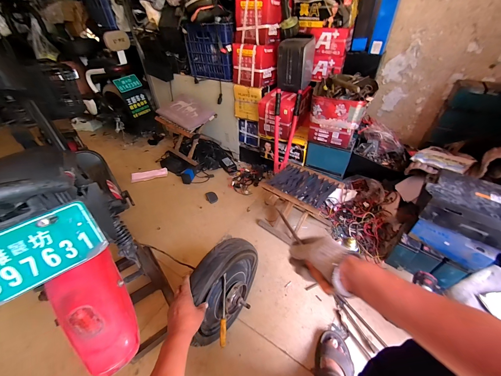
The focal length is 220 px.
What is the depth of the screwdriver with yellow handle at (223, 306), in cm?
67.6
